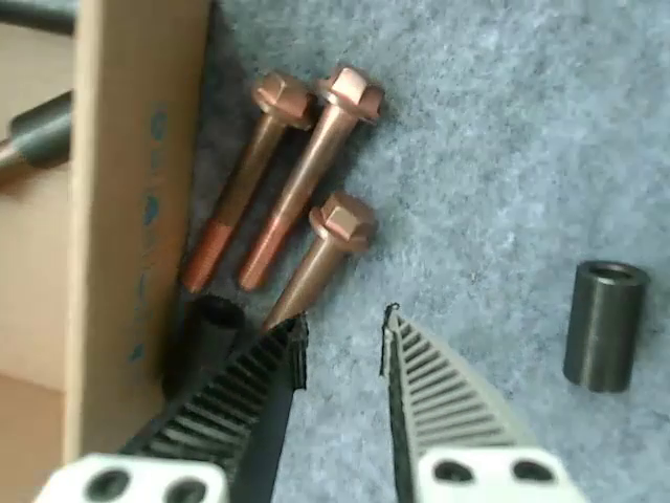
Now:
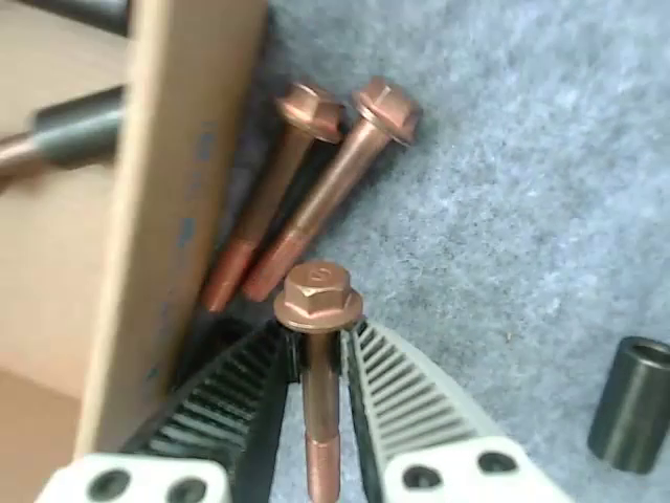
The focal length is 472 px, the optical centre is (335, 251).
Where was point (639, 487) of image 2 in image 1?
[625, 411]
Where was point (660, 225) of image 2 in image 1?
[596, 148]
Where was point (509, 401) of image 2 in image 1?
[483, 341]
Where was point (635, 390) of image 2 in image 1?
[595, 306]
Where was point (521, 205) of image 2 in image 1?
[463, 147]
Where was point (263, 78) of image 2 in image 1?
[212, 61]
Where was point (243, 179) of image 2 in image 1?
[207, 159]
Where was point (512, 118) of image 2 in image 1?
[442, 66]
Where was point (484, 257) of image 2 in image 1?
[437, 202]
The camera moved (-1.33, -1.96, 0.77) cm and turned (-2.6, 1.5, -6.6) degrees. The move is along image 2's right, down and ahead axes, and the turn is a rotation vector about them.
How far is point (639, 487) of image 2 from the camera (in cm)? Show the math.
Match in image 1: (625, 411)
Lens distortion: small
Without the rotation = (625, 411) rotated by (2.6, -1.5, 6.6) degrees = (586, 416)
Parallax in y = 416 − 487 = -71 px
Pixels from centre = 416 − 251 = 165 px
Depth = (focal length × move down − pixels from centre × move ahead) ÷ parallax = (472 × (-1.96) − 165 × 0.77) ÷ (-71) = (-925.12 − 127.05) ÷ (-71) = -1052.17 ÷ (-71) = 14.8 cm
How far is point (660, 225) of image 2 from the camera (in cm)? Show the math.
Match in image 1: (596, 148)
Lens distortion: small
Without the rotation = (596, 148) rotated by (2.6, -1.5, 6.6) degrees = (594, 157)
Parallax in y = 157 − 225 = -68 px
Pixels from centre = 157 − 251 = -94 px
Depth = (focal length × move down − pixels from centre × move ahead) ÷ parallax = (472 × (-1.96) − (-94) × 0.77) ÷ (-68) = (-925.12 − (-72.38)) ÷ (-68) = -852.74 ÷ (-68) = 12.5 cm
